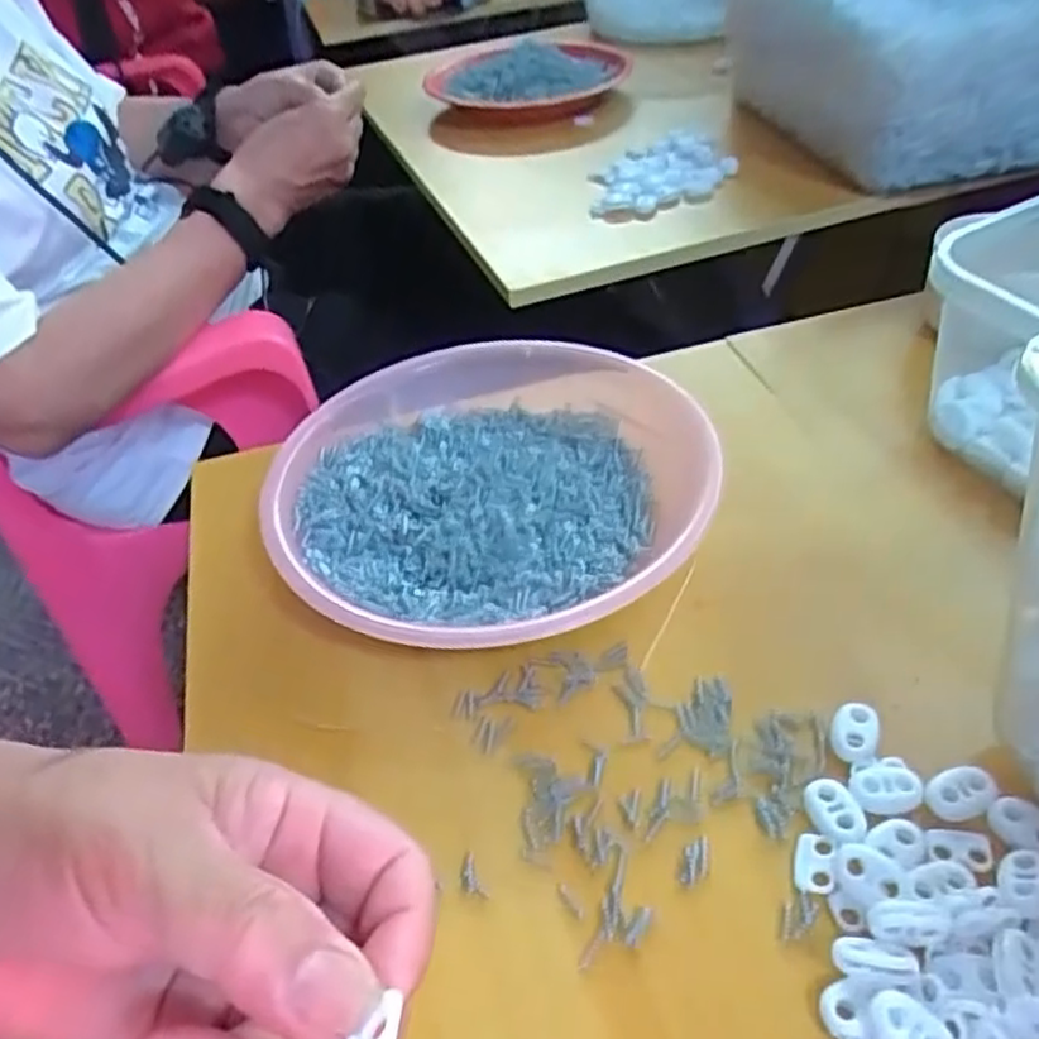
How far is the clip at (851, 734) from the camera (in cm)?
29.3
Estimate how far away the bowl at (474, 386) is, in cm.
38.7
